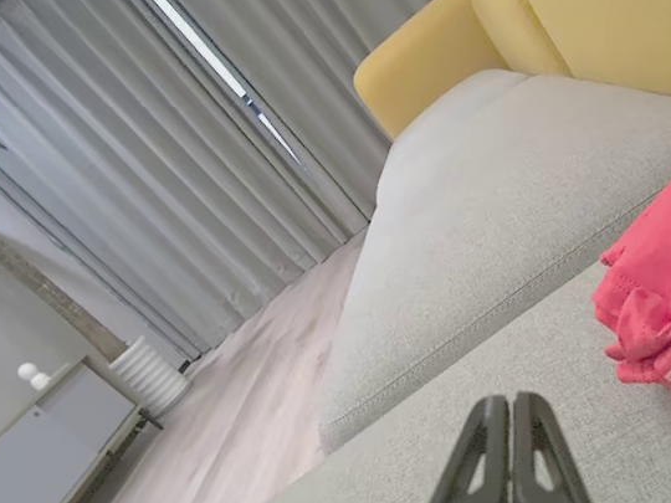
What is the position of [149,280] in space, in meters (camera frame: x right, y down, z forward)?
(-1.079, 0.196, 4.121)

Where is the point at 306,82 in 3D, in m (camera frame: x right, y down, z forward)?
(-0.128, -0.895, 3.679)

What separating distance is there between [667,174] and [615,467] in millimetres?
397

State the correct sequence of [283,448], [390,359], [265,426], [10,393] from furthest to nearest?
[10,393] → [265,426] → [283,448] → [390,359]

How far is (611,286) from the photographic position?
0.825 ft

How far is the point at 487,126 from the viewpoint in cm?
119.9

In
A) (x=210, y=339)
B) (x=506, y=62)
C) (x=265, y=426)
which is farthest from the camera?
(x=210, y=339)

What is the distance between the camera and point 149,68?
3791mm

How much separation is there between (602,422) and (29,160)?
4.206 metres

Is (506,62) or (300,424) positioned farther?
(506,62)

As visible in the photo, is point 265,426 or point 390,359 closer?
point 390,359

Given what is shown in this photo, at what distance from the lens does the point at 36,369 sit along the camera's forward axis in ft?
10.405

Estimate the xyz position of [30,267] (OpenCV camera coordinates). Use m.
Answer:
(-1.431, 0.107, 3.448)

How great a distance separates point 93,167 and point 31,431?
5.832 ft

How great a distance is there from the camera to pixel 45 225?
4.124 meters

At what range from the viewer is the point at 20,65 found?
389.4 cm

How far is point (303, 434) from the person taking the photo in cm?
169.1

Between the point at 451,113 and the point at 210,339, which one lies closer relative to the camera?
the point at 451,113

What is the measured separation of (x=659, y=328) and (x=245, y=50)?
369.2 centimetres

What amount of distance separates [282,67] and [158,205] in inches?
42.34

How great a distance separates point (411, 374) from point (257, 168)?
3.331 m

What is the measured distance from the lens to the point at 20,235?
3977mm

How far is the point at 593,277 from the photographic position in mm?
385
